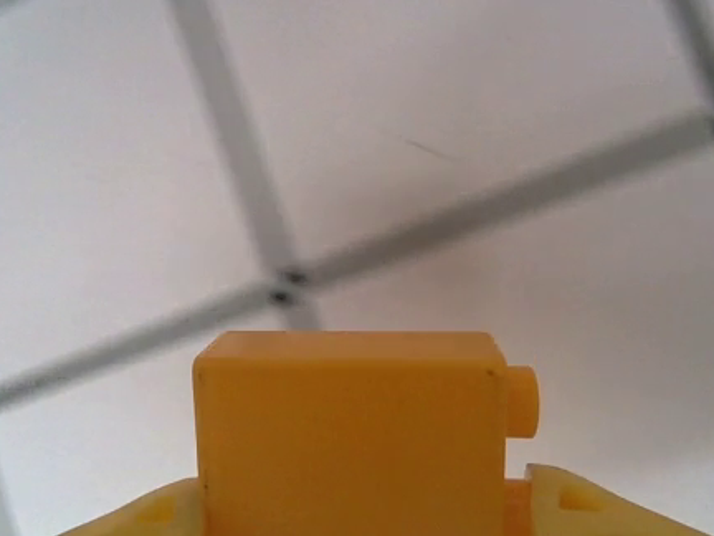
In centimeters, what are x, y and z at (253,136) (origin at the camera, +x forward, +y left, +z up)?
(15.5, 2.5, 3.1)

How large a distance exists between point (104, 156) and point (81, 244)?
0.023 meters

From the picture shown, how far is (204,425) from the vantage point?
0.079m

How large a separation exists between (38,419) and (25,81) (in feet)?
0.290

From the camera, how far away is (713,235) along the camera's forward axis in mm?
133

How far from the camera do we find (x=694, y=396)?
0.133 m

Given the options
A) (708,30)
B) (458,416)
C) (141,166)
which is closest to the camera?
(458,416)

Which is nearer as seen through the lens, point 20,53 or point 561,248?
point 561,248

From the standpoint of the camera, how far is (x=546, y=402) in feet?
0.460

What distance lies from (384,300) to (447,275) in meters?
0.015

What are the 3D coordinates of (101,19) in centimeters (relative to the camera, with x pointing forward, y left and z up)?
(16.4, 6.5, 6.3)

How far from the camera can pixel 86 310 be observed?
16.5 centimetres

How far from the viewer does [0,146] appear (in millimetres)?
171

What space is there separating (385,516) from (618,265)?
0.275 feet

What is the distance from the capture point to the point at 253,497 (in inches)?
3.09

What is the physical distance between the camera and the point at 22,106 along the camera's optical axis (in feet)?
0.557

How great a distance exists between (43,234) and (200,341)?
2.05 inches

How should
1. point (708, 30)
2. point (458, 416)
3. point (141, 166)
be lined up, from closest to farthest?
point (458, 416), point (708, 30), point (141, 166)

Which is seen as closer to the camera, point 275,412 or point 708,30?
point 275,412

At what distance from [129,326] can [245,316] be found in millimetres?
31

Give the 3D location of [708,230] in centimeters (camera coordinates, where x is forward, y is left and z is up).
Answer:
(13.3, -7.1, 0.8)

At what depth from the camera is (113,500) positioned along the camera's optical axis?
164 millimetres

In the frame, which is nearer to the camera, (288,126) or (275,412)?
(275,412)
